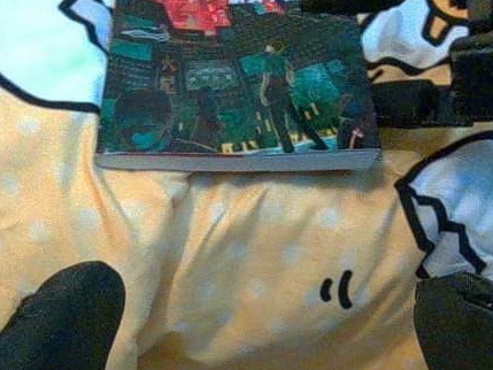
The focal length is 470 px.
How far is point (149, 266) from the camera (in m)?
0.239
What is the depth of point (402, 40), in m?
0.284
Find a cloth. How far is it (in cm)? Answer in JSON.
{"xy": [266, 356], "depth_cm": 30.7}
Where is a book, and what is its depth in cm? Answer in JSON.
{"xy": [228, 81], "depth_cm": 25.7}
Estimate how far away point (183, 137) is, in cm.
24.2
